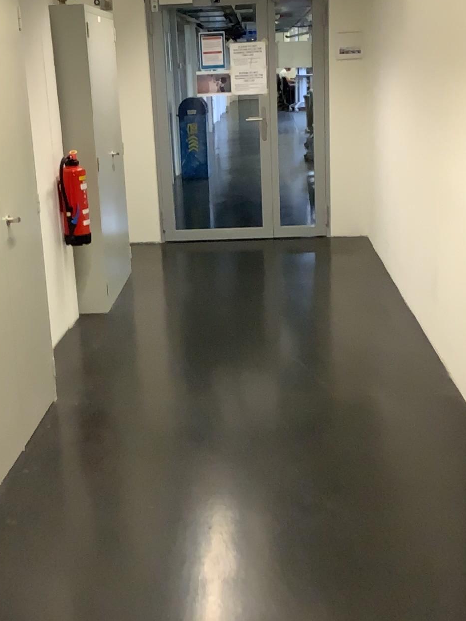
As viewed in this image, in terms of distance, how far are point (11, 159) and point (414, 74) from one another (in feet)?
7.73

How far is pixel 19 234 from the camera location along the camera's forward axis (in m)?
3.38

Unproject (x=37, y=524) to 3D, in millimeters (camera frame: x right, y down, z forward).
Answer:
(-675, 736, 2809)

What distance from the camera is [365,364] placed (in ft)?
13.4

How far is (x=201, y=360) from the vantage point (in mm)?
4243

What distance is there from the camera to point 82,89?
15.6 ft

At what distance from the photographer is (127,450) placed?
3312 millimetres

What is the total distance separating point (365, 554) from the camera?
2596 mm

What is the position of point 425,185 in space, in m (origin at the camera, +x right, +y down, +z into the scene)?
(1.03, -0.67, 4.23)

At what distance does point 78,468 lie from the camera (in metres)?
3.17

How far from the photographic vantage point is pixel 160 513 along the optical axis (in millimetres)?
2850

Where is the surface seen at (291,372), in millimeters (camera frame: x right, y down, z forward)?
(292, 307, 4049)

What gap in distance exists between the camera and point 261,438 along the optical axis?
337 cm

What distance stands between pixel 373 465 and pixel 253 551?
709 millimetres
